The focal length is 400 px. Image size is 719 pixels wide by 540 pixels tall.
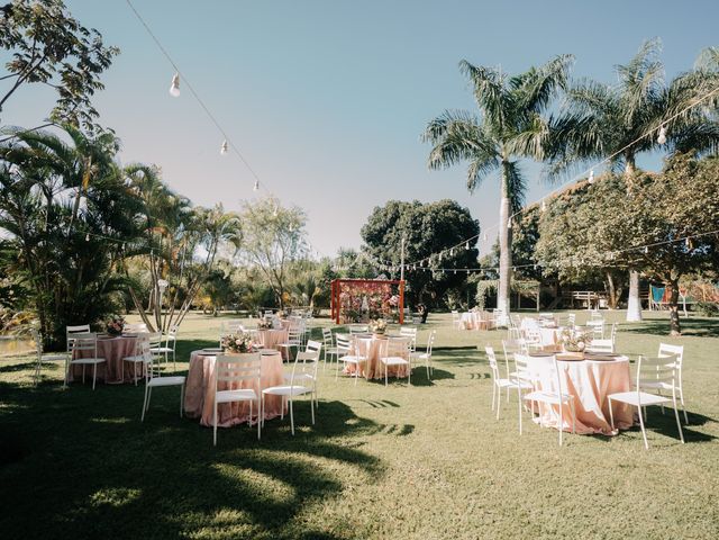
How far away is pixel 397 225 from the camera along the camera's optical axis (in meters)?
34.8

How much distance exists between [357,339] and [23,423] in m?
5.41

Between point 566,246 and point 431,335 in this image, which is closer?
point 431,335

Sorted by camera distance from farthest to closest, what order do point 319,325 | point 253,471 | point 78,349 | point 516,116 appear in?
point 319,325 → point 516,116 → point 78,349 → point 253,471

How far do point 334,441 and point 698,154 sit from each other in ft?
69.7

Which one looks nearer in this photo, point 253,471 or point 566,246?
point 253,471

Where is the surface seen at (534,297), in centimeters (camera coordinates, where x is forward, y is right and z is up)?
(3544, 1561, -246)

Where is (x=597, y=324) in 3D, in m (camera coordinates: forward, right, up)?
(11.93, 7.15, -1.64)

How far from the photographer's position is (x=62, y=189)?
1123 centimetres

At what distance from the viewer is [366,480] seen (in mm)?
3812

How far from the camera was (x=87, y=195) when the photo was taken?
11.5 m

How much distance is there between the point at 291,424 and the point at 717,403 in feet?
22.3

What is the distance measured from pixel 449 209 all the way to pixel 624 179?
53.5 feet

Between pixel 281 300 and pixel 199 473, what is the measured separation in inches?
935

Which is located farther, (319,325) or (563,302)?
(563,302)

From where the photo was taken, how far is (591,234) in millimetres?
16516

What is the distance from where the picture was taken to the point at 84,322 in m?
11.1

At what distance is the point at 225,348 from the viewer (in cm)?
569

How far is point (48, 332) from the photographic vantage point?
35.5 ft

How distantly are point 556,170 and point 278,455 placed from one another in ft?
64.2

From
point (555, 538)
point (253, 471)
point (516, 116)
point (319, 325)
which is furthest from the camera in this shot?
point (319, 325)

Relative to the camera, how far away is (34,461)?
13.3 ft

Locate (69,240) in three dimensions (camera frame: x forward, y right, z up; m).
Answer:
(10.84, -7.94, 0.81)
